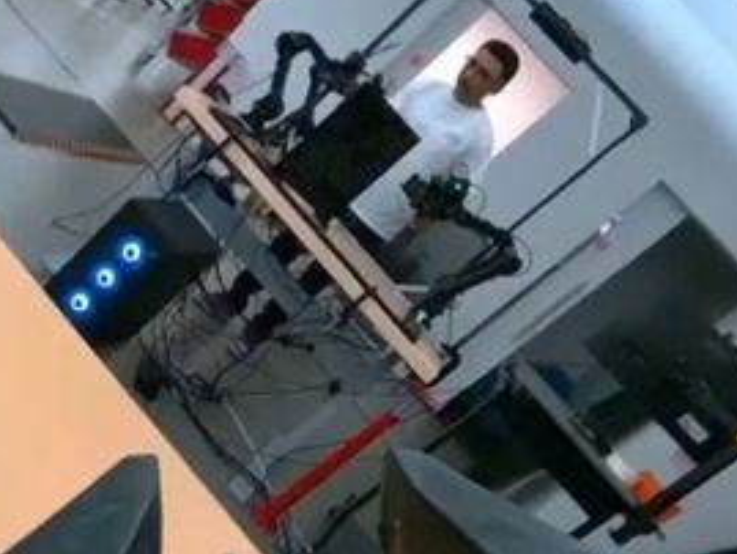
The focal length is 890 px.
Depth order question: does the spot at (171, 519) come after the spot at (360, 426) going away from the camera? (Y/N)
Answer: N
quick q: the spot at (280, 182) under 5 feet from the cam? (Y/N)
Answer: N
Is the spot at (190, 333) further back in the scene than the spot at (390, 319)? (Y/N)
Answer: Y
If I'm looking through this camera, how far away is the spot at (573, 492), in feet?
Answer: 9.4 feet
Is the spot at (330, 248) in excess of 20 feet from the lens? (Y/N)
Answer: N
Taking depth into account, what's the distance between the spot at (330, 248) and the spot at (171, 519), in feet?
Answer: 5.9 feet
